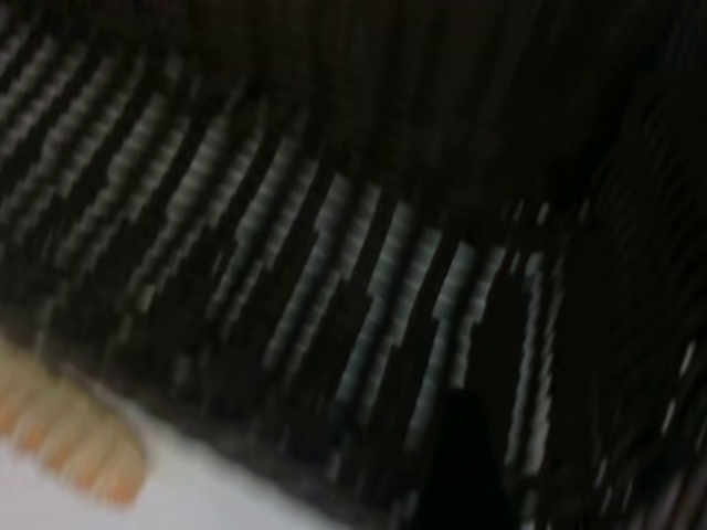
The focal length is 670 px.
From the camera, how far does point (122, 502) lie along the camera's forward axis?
45.6 centimetres

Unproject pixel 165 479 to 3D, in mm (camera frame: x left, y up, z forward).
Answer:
(118, -136, 439)

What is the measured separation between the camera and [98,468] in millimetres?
446

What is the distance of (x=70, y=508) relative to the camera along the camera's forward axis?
482mm

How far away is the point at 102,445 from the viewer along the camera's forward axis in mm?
435

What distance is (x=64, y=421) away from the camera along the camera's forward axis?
0.436 m

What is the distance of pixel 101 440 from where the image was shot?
434 millimetres

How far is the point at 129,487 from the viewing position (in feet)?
1.465

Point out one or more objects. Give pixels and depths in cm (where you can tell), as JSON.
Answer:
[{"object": "basket", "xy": [331, 242]}, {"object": "bread", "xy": [65, 430], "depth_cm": 44.0}]

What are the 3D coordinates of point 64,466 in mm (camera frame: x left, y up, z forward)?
(191, -132, 457)

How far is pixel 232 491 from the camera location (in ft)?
1.359
